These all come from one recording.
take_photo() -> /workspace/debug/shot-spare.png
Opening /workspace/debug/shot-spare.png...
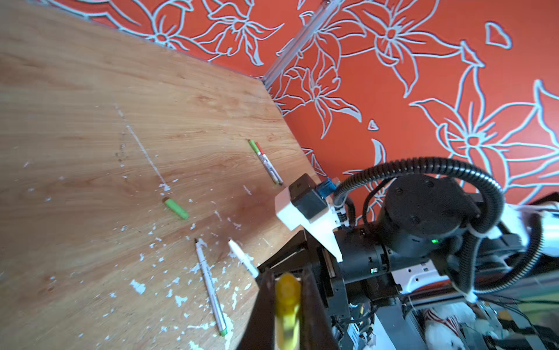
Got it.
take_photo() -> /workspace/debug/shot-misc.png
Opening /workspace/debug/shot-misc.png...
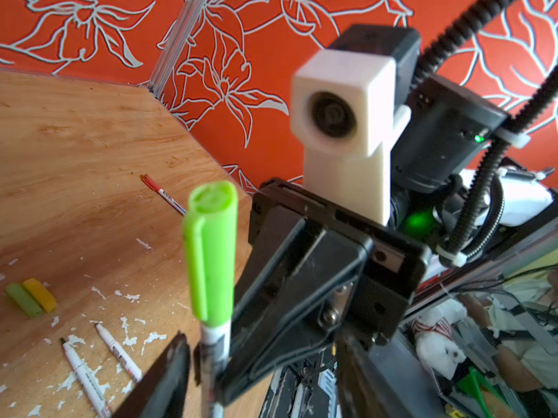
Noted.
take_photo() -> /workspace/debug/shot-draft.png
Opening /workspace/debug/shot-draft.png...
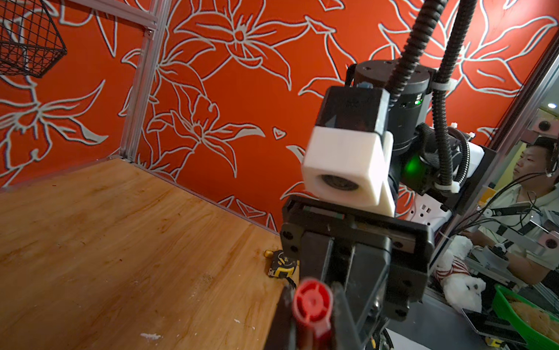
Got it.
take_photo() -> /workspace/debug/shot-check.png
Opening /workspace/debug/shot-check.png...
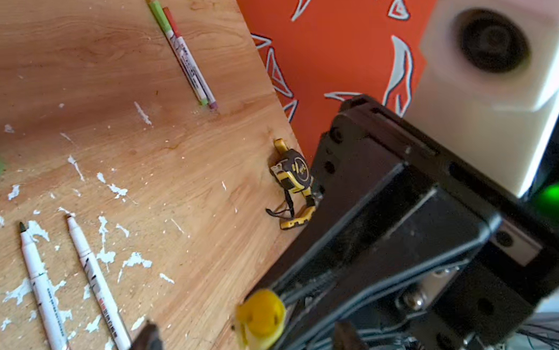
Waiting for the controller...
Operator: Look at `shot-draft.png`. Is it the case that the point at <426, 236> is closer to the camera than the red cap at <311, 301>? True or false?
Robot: false
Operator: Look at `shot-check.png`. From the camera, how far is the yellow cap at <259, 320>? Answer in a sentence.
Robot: The camera sees the yellow cap at <259, 320> at a depth of 11.2 centimetres.
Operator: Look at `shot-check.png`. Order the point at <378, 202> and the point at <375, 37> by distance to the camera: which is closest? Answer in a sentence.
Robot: In the depth comparison of the point at <378, 202> and the point at <375, 37>, the closer one is the point at <378, 202>.
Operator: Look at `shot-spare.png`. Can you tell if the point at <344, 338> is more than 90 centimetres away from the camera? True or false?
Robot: false
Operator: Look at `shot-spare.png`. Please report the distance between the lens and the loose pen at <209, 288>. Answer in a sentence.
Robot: From the lens, the loose pen at <209, 288> is about 29.8 centimetres away.
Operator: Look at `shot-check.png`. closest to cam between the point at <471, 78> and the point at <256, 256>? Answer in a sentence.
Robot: Between the point at <471, 78> and the point at <256, 256>, the one more in the foreground is the point at <471, 78>.
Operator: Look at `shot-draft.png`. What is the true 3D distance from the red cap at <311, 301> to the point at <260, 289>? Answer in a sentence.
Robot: Measured in 3D, the distance from the red cap at <311, 301> to the point at <260, 289> is 54.1 centimetres.
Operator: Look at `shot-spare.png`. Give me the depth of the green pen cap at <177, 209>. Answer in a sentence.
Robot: Looking through the camera, the green pen cap at <177, 209> is about 32.1 centimetres away.
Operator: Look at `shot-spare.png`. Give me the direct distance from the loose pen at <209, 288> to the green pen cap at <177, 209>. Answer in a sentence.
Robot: In the real scene, the loose pen at <209, 288> and the green pen cap at <177, 209> are separated by 12.7 centimetres, point to point.
